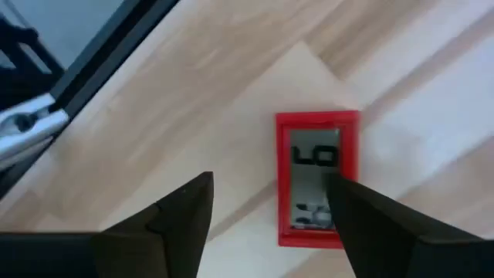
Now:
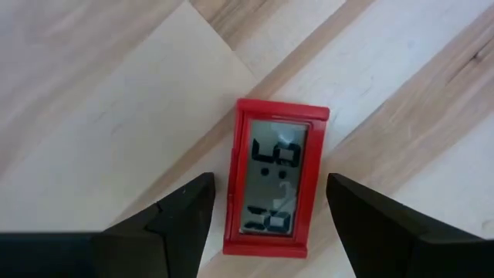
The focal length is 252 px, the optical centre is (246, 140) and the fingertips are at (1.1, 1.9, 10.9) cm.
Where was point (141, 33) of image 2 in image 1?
[258, 70]
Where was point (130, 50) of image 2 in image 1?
[246, 85]
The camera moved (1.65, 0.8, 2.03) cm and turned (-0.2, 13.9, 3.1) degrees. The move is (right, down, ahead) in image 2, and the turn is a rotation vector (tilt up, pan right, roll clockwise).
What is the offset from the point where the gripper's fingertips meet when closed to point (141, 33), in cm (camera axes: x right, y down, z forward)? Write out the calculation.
In image 1: (258, 70)
Lens distortion: small
Without the rotation = (258, 70) rotated by (0.2, -13.9, -3.1) degrees = (192, 69)
Disparity in x = 192 - 141 = 51 px
Pixels from centre = 192 - 246 = -54 px
Depth = (focal length · move right - pixels from centre · move ahead) / disparity = (252 · 1.65 - (-54) · 2.03) / 51 = (415.8 - (-109.62)) / 51 = 525.42 / 51 = 10.3 cm
Right of the camera = (x - centre x) · depth / focal length = (141 - 246) · 10.3 / 252 = -4.3 cm
Down from the camera = (y - centre y) · depth / focal length = (33 - 140) · 10.3 / 252 = -4.4 cm
Offset = (right, down, depth) - fingertips = (-4.3, -4.4, 10.3) - (1.1, 1.9, 10.9) = (-5.4, -6.3, -0.6) cm
Between the fingers? no
